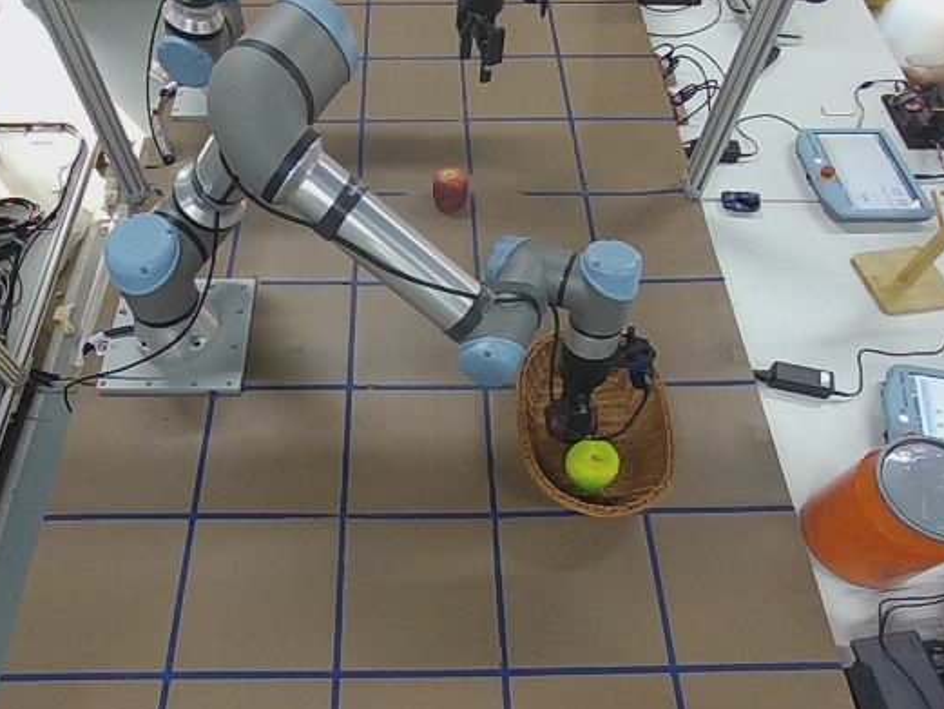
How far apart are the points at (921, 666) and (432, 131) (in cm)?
133.5
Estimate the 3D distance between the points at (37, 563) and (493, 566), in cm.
70.1
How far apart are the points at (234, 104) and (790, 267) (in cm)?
121.3
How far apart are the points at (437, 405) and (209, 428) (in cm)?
39.5
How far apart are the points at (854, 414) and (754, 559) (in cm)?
42.5
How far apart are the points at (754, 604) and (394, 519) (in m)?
0.552
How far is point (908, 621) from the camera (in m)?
1.051
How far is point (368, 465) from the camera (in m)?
1.108
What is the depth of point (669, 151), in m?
1.485
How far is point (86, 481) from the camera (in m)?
1.094
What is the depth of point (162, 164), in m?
1.460
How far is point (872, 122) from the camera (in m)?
1.640
